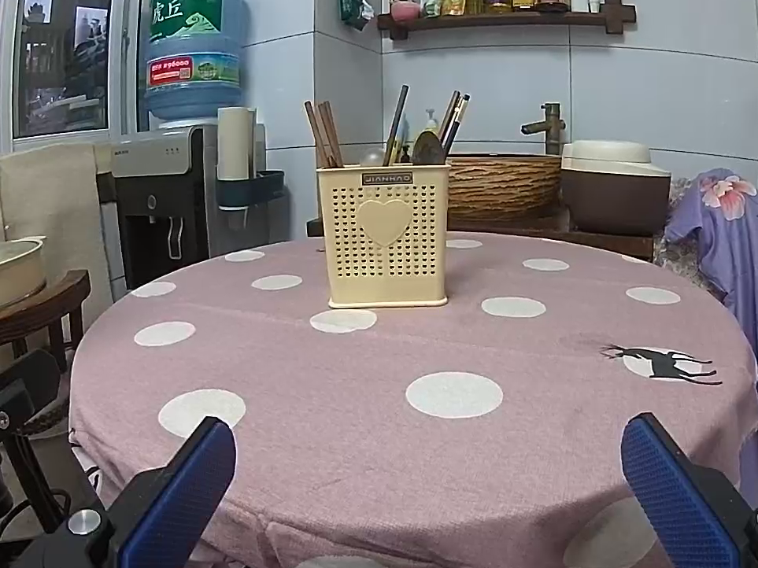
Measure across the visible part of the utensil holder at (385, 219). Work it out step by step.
Real size ~ 13.2 cm
Opposite edges: (325, 238), (445, 234)
Apparent size = sqrt((445 - 325)**2 + (238 - 234)**2) = 120 px
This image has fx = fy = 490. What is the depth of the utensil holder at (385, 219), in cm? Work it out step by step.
Distance from the camera = focal length * real size / apparent size = 490 * 13.2 / 120 = 53.9 cm
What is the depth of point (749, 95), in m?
1.127
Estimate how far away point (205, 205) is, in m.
1.035
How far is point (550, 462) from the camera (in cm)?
27.0
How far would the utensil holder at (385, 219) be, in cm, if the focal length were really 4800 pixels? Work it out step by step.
Distance from the camera = focal length * real size / apparent size = 4800 * 13.2 / 120 = 528.0 cm
